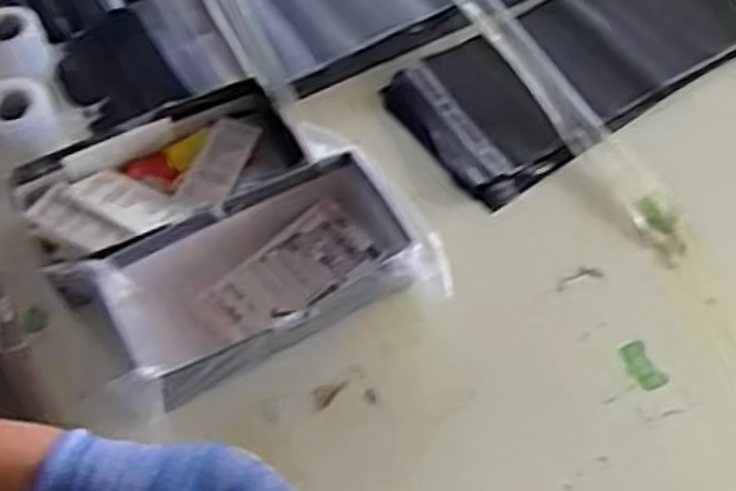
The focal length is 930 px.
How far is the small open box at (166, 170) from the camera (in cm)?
73.0
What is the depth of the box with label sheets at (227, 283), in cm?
68.4
